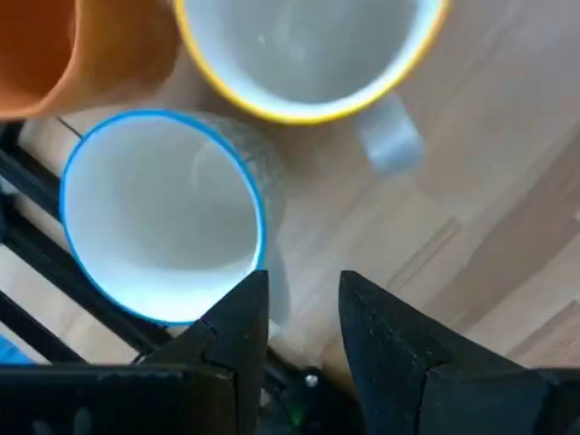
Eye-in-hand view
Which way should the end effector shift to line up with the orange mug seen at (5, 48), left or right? left
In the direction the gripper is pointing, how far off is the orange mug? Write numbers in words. twelve centimetres
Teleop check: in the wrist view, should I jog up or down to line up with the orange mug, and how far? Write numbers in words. up: seven centimetres
